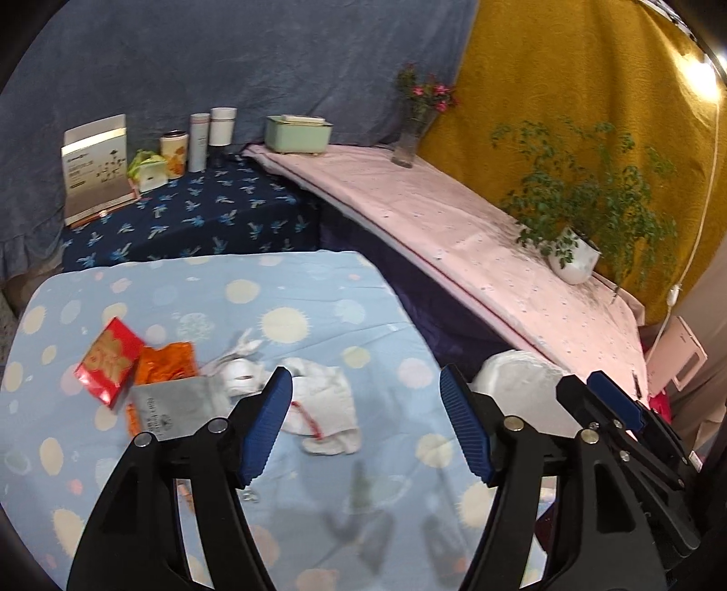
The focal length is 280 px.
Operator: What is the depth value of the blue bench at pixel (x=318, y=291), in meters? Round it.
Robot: 0.42 m from the camera.
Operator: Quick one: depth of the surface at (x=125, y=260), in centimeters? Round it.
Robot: About 39 cm from the camera.
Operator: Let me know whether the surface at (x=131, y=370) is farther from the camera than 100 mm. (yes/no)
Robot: Yes.
